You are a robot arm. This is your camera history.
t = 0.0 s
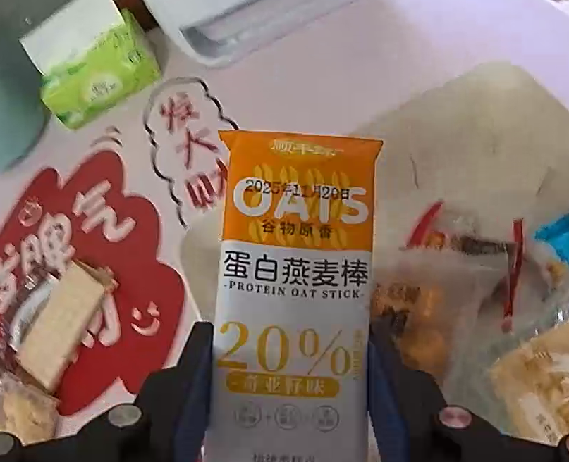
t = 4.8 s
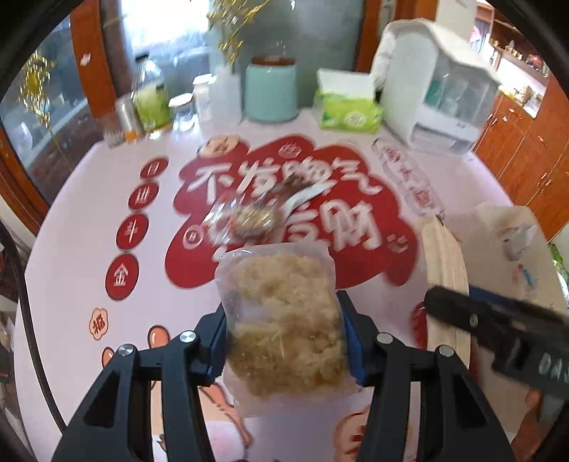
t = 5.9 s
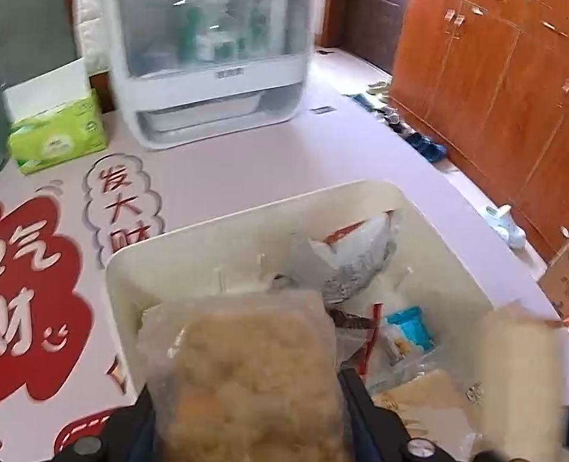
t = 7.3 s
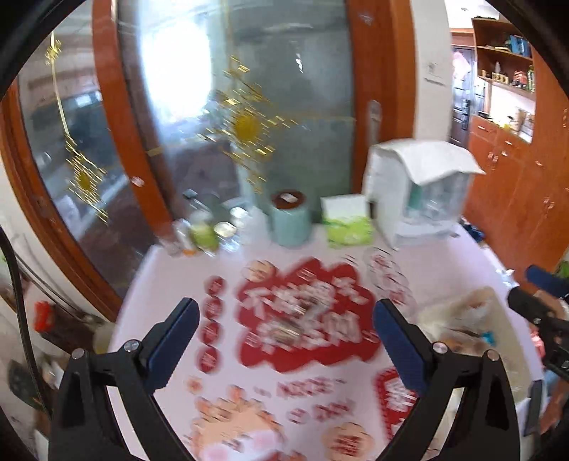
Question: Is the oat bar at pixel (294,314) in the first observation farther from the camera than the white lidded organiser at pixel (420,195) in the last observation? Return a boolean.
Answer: false

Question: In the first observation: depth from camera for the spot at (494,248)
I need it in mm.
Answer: 247

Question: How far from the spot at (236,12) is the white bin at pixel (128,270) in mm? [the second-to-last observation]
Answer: 327

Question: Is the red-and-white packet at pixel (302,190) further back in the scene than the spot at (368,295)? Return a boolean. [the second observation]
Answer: true

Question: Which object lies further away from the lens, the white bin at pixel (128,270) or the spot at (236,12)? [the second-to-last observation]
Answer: spot at (236,12)

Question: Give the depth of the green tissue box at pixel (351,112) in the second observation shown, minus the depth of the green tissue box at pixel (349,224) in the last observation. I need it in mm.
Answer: -213

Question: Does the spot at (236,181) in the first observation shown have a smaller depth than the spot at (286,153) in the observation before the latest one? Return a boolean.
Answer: true

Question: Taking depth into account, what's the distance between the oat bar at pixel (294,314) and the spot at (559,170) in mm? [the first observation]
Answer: 233

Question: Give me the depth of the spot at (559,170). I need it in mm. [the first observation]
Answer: 243

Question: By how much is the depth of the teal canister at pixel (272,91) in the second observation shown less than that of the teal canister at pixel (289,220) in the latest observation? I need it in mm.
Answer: 226

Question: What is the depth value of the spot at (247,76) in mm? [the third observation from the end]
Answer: 324

